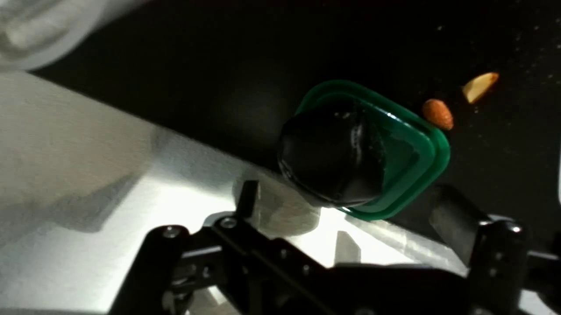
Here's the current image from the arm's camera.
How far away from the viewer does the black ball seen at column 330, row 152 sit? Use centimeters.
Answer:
Approx. 15.2 centimeters
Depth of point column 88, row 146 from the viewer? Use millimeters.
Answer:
Approx. 228 millimeters
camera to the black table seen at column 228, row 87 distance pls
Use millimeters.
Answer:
Approx. 211 millimeters
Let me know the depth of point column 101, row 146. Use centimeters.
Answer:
Approx. 23.2 centimeters
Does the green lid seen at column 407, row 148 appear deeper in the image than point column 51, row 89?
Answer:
No
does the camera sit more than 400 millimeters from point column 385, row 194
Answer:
No
